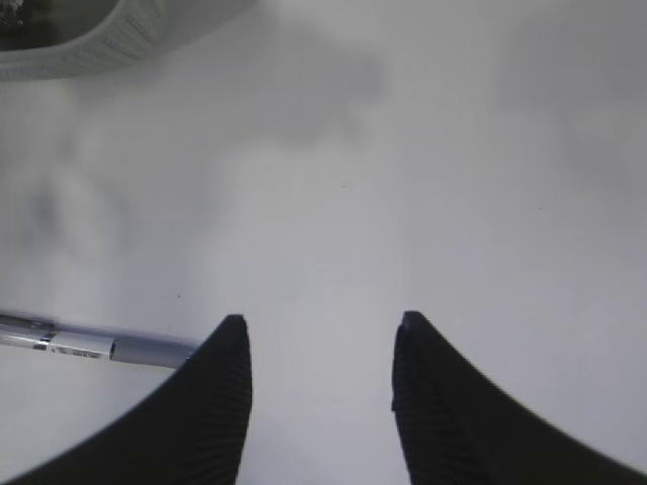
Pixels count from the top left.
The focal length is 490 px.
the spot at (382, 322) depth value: 29.0 centimetres
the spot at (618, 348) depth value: 30.2 centimetres
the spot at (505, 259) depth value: 29.2 centimetres
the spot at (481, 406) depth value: 7.8 centimetres
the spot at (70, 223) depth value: 27.2 centimetres
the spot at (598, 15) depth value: 28.3 centimetres
